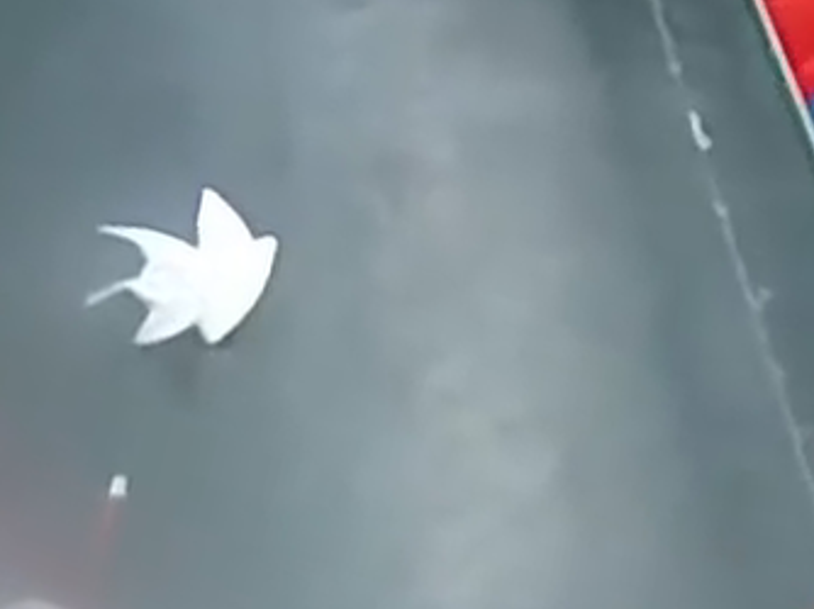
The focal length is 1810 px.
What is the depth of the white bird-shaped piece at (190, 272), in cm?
41.9
